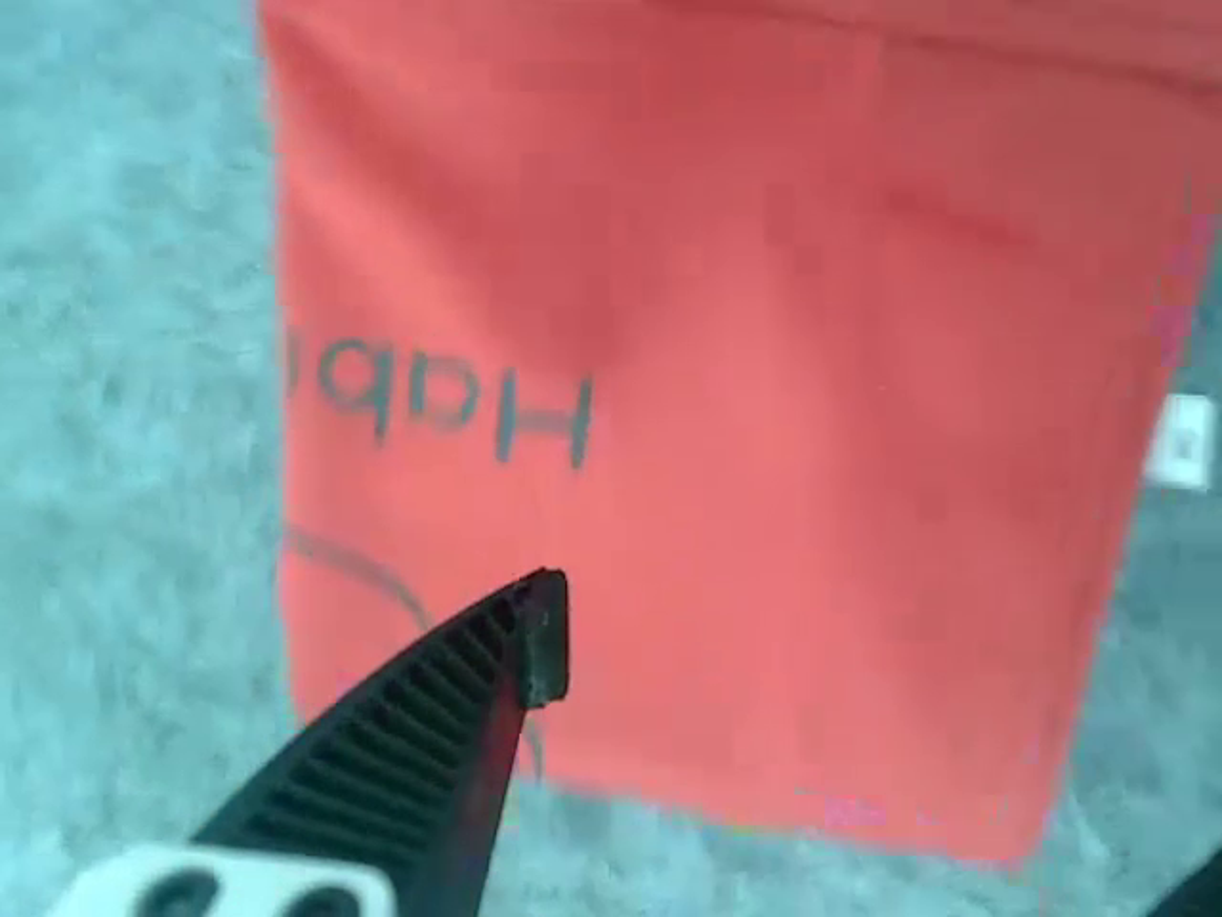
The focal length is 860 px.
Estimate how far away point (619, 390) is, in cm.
16.7
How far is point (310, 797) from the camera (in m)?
0.08
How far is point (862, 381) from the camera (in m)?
0.16
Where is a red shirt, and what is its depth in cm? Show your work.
Location: (764, 287)
Edges: (285, 431), (1152, 431)
Apparent size = 1152 - 285 = 867 px
Actual size ≈ 16.8 cm
Distance = focal length * actual size / apparent size = 860 * 16.8 / 867 = 16.7 cm
